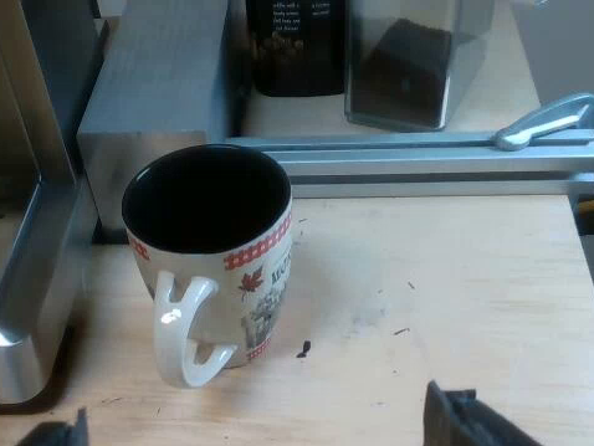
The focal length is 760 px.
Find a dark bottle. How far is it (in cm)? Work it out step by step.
Position in the image: (296, 44)
Edge pixels: (249, 48), (343, 48)
Size in the image = 343 − 249 = 94 px
True size ≈ 7.0 cm
Depth = focal length × true size ÷ size in the image = 760 × 7.0 ÷ 94 = 56.6 cm
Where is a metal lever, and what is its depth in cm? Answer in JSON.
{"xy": [548, 121], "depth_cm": 47.9}
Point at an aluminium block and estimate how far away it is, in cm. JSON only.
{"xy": [150, 87], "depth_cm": 47.4}
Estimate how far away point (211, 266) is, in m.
0.340
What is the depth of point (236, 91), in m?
0.567
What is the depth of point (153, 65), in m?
0.493
